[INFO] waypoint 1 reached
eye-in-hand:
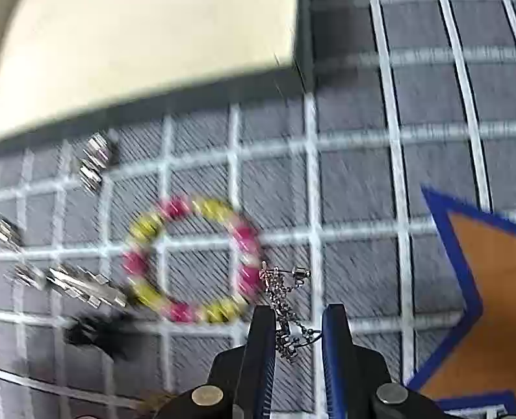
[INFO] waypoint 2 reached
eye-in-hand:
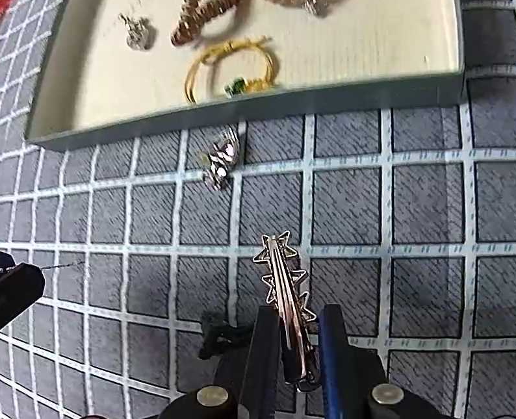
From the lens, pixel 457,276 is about 16.2 cm away.
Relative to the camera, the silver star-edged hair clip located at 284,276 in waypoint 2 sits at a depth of 13.4 cm.
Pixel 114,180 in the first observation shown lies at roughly 22.5 cm from the camera.
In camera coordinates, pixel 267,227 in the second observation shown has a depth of 20.7 cm.
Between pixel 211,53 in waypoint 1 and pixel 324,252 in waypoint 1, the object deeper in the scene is pixel 211,53 in waypoint 1.
